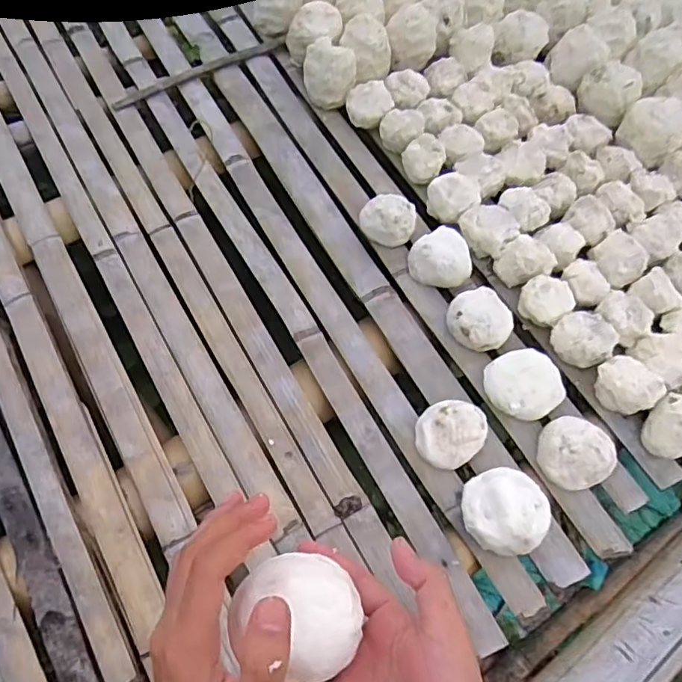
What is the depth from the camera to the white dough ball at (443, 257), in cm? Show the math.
Opposite edges: (407, 258), (471, 258)
Real size across the line of sight: about 8.8 cm
Apparent size = 471 - 407 = 64 px
Focal length: about 580 px
Depth = focal length * real size / apparent size = 580 * 8.8 / 64 = 79.8 cm
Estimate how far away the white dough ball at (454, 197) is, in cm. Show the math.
Opposite edges: (426, 197), (482, 197)
Real size across the line of sight: about 8.2 cm
Apparent size = 482 - 426 = 56 px
Depth = focal length * real size / apparent size = 580 * 8.2 / 56 = 84.9 cm
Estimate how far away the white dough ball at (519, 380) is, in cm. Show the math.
Opposite edges: (483, 387), (565, 387)
Real size across the line of sight: about 10.1 cm
Apparent size = 565 - 483 = 82 px
Depth = focal length * real size / apparent size = 580 * 10.1 / 82 = 71.4 cm
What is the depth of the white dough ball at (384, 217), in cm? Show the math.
Opposite edges: (358, 219), (417, 219)
Real size across the line of sight: about 8.5 cm
Apparent size = 417 - 358 = 59 px
Depth = focal length * real size / apparent size = 580 * 8.5 / 59 = 83.6 cm
